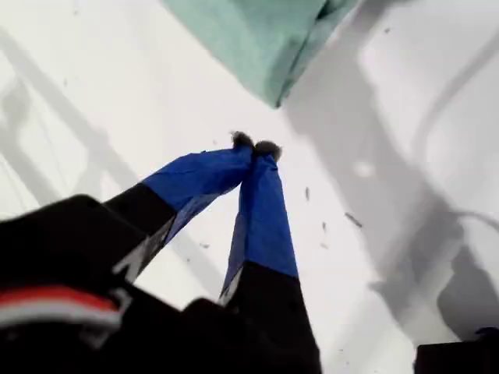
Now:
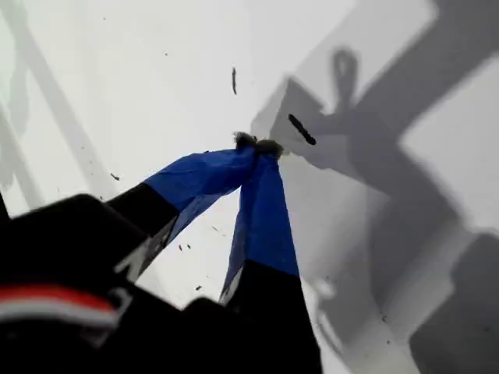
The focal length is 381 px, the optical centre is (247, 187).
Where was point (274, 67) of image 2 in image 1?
[359, 168]
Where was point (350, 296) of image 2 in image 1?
[410, 293]
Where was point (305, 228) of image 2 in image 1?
[378, 256]
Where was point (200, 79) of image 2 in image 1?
[302, 172]
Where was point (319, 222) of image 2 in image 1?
[388, 252]
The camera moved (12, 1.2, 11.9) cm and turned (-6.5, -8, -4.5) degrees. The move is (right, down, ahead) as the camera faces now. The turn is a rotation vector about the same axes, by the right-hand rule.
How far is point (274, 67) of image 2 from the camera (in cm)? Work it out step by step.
In image 1: (359, 168)
Lens distortion: small
Without the rotation = (359, 168) rotated by (6.5, 8, 4.5) degrees = (424, 134)
Shift in x = 424 - 274 = 150 px
Pixels from centre = 424 - 247 = 177 px
Depth = (focal length · move right - pixels from centre · move ahead) / shift = (381 · 12 - 177 · 11.9) / 150 = (4572 - 2106.3) / 150 = 2465.7 / 150 = 16.4 cm
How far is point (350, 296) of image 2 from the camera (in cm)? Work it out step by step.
In image 1: (410, 293)
Lens distortion: small
Without the rotation = (410, 293) rotated by (6.5, 8, 4.5) degrees = (464, 268)
Shift in x = 464 - 350 = 114 px
Pixels from centre = 464 - 247 = 217 px
Depth = (focal length · move right - pixels from centre · move ahead) / shift = (381 · 12 - 217 · 11.9) / 114 = (4572 - 2582.3) / 114 = 1989.7 / 114 = 17.5 cm
